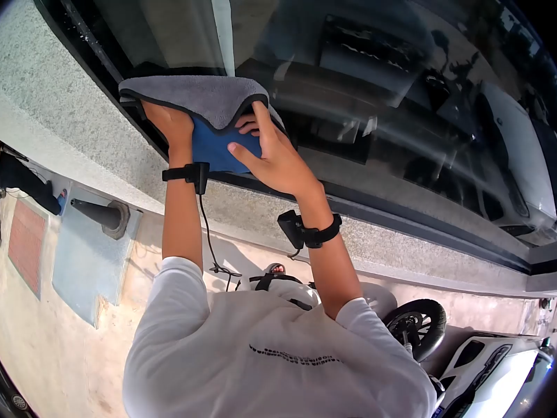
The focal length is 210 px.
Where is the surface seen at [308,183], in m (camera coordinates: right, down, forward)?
(0.043, -0.036, 0.304)

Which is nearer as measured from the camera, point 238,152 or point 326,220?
point 238,152

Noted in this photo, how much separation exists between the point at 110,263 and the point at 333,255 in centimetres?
179.2

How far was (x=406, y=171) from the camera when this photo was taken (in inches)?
53.74

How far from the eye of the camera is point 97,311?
1232 millimetres

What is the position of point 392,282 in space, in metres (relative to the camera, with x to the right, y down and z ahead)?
(0.863, 0.544, 1.378)

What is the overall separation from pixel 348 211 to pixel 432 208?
33.9 centimetres

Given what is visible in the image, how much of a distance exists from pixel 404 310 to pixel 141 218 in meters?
2.15

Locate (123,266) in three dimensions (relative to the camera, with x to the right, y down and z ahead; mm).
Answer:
(-1242, 466, 1353)

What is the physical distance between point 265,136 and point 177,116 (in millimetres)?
170

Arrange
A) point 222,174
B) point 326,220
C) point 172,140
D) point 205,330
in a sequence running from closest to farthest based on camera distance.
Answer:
point 205,330, point 326,220, point 172,140, point 222,174

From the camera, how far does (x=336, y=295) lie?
348 mm

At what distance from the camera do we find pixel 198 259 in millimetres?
378

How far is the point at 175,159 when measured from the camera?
0.37 meters

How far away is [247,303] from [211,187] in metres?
0.35

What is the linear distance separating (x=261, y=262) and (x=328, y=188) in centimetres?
97.2

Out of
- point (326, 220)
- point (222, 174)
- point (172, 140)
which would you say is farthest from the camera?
point (222, 174)

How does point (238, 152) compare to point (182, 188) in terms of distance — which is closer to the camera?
point (238, 152)

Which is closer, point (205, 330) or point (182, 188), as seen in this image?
point (205, 330)

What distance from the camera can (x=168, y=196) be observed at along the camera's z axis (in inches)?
14.44

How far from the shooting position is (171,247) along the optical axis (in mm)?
352

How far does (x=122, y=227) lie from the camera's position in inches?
54.28

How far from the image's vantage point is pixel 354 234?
1.892 ft
